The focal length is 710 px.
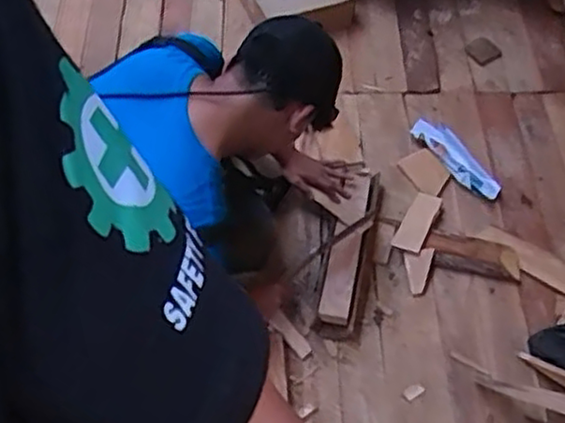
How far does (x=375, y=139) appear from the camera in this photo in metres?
1.76

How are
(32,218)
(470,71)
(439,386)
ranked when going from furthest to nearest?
(470,71), (439,386), (32,218)

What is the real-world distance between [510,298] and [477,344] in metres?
0.14

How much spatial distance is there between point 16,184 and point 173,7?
2.02 metres

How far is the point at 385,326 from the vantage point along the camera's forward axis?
1463mm

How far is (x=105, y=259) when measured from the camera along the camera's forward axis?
0.761 ft

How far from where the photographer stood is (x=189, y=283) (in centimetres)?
26.1

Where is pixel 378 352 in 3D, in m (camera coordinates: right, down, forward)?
(0.193, 0.285, 1.426)

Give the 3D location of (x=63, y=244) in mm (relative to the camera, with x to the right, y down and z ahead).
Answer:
(-69, 10, 220)

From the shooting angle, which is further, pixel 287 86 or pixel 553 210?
pixel 553 210

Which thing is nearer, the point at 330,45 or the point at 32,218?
the point at 32,218

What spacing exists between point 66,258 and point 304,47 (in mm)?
972

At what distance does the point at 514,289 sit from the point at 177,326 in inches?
54.62

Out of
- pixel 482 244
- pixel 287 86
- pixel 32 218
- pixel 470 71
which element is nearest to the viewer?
pixel 32 218

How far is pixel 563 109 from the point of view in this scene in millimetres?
1855

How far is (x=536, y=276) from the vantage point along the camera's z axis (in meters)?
1.55

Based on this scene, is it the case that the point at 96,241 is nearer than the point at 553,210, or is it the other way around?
the point at 96,241

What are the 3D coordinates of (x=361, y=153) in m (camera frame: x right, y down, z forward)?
(0.193, -0.143, 1.735)

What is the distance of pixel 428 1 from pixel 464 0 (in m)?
0.10

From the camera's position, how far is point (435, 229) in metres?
1.61

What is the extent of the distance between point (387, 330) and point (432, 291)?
14.4cm

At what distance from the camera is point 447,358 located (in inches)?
56.38

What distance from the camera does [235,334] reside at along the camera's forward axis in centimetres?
27.5
